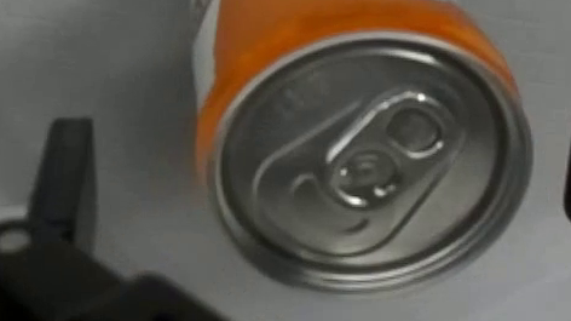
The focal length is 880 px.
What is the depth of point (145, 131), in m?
0.266
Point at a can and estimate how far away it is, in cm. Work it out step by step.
Position in the image: (359, 112)
Opposite edges: (196, 137), (467, 16)
Span in the image = √((467 - 196)² + (137 - 16)²) = 297 px
True span ≈ 4.8 cm
Distance = focal length · true span / span in the image = 880 · 4.8 / 297 = 14.2 cm
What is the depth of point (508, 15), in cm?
24.8
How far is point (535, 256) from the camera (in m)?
0.288
